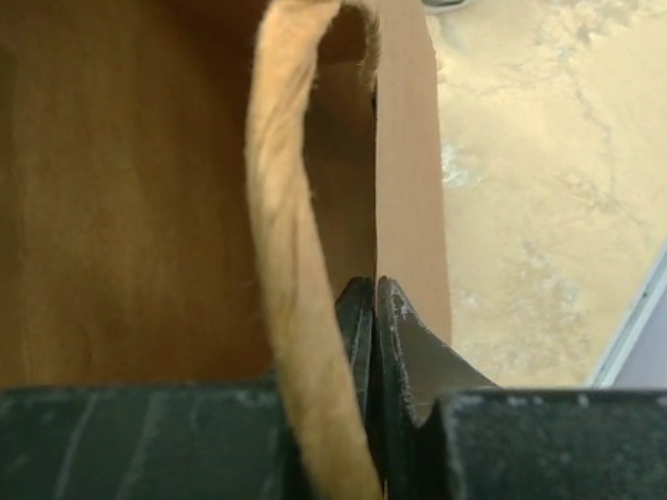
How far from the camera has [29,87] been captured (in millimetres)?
224

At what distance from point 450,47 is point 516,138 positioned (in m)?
0.103

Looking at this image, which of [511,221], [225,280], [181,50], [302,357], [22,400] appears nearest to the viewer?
[22,400]

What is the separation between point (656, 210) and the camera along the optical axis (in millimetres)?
525

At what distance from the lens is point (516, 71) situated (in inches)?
20.02

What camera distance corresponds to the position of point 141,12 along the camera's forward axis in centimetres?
25.4

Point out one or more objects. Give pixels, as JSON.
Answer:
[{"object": "rope handle", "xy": [293, 154]}]

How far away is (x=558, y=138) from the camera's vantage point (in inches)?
20.15

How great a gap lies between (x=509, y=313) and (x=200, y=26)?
34.9cm

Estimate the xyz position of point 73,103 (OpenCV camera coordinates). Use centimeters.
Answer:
(-10.5, -6.0, 23.7)

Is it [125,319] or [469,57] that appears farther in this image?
[469,57]

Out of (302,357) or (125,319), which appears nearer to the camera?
(302,357)

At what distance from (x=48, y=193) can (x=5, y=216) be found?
0.018 metres

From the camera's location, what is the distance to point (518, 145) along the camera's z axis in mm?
504

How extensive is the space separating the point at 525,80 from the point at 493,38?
0.049 meters

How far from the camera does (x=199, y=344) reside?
277mm

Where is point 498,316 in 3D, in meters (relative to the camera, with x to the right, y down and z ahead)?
(0.144, 0.058, 0.493)

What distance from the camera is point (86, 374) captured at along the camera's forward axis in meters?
0.230
